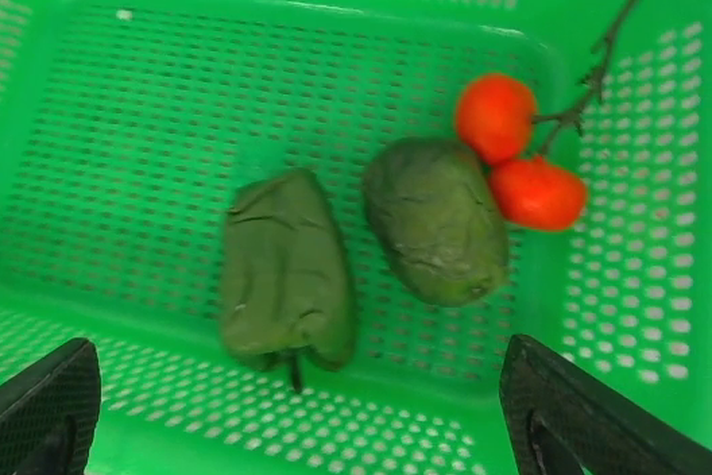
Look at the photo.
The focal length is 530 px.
**Question:** Suppose the right side of the image were blacked out. Would the part of the green basket at column 104, row 38 be hidden?
**Answer:** No.

**Question:** In a selfie-style mirrored version of this photo, is the red fruit at column 496, row 105 on the left side?
**Answer:** Yes.

**Question:** If the wrist turned the camera away from the red fruit at column 496, row 105, would it be turning right or left?
**Answer:** Left.

